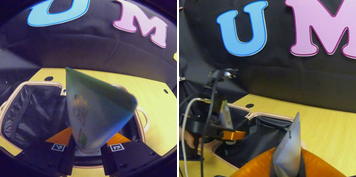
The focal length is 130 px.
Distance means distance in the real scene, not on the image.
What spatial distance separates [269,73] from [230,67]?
0.294m

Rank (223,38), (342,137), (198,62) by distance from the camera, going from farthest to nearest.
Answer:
(198,62)
(223,38)
(342,137)

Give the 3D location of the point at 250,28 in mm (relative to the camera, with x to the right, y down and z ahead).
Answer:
(-91, -331, 552)

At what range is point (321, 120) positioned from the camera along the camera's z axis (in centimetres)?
54.5

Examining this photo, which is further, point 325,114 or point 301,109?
point 301,109

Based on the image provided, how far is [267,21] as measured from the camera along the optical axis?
49.7cm

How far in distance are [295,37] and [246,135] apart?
512mm

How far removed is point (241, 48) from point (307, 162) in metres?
0.657

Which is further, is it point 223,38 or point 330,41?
point 223,38

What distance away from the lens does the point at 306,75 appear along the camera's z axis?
55.5cm

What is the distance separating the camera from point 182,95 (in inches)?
33.77

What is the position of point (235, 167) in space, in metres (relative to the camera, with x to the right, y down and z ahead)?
(-0.117, 0.288, 0.334)

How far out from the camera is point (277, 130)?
20.36 inches

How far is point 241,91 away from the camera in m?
0.914

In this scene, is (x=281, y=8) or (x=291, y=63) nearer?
(x=281, y=8)

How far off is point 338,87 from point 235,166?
54.9 cm

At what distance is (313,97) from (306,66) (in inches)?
7.64

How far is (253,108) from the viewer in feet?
2.513

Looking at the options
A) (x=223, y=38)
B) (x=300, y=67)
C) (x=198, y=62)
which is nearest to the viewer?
(x=300, y=67)

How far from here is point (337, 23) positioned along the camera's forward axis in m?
0.355

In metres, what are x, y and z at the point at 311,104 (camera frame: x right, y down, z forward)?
(0.238, 0.101, 0.654)

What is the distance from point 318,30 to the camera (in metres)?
0.411

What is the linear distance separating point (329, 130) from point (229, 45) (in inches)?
28.03
